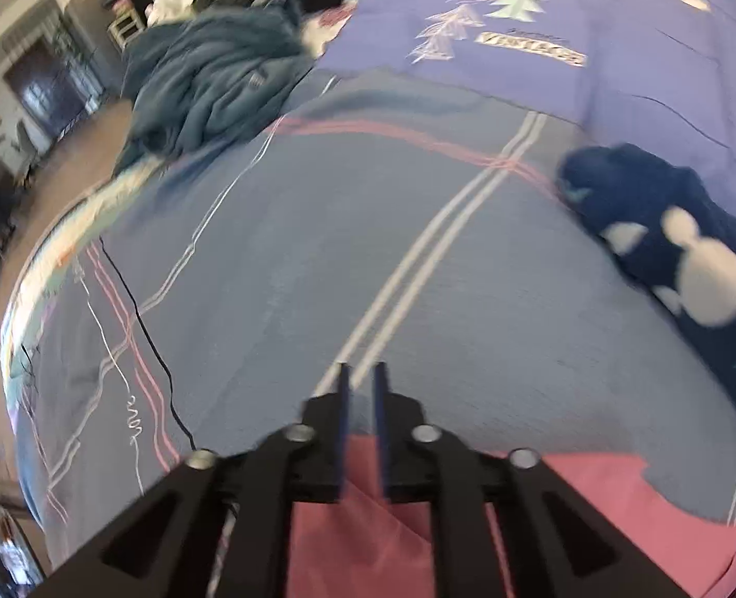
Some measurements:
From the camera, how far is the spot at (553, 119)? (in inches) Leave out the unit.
10.9

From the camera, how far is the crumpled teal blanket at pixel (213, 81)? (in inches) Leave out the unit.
15.2

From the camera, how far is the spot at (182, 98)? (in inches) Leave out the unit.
15.4

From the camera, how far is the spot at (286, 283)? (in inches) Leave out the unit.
8.5

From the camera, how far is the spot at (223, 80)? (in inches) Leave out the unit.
15.3

